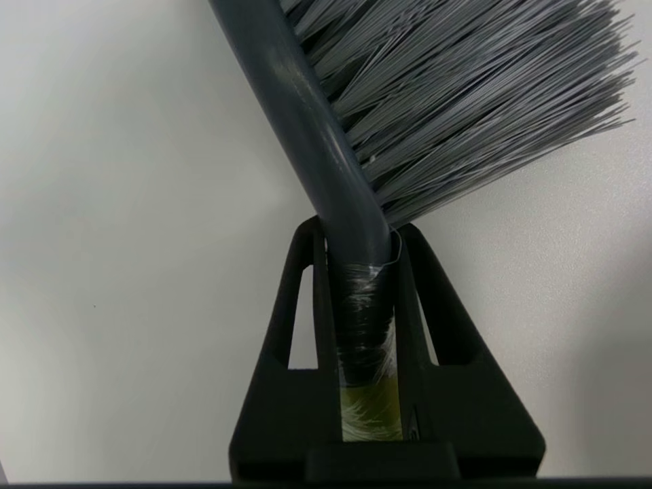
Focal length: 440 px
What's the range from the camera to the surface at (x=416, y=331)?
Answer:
8.6 centimeters.
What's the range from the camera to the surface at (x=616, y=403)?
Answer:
12.7 centimeters.
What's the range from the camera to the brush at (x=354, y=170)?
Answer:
10.5 centimeters.
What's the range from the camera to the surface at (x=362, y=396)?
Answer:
11.3 centimeters.
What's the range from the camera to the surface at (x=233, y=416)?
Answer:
16.5 centimeters.
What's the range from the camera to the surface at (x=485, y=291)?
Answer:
13.5 centimeters.
